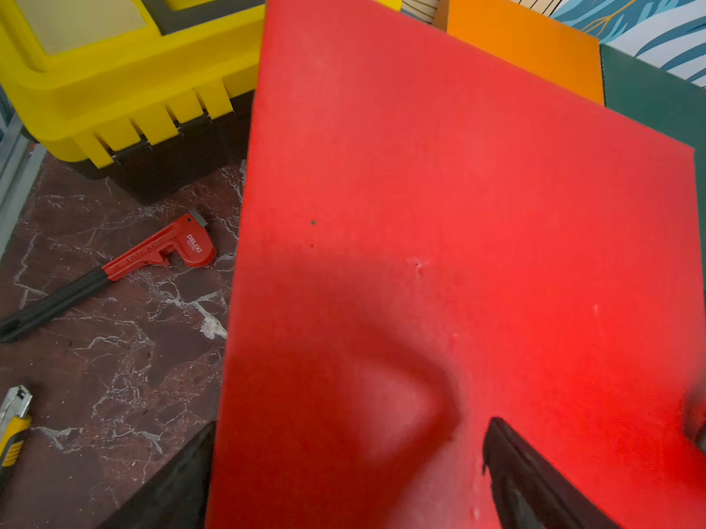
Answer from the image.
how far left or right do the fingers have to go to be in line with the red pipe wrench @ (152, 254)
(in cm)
About 23.1 centimetres left.
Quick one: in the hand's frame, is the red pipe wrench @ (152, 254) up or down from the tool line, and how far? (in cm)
Move 5.5 centimetres down.
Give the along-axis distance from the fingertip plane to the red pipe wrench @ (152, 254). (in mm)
Close to 242 millimetres.
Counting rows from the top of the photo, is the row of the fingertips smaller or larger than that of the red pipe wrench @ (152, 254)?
The row number is larger for the fingertips.
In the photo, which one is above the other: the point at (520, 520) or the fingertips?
The fingertips appear above the point at (520, 520) in the photo.
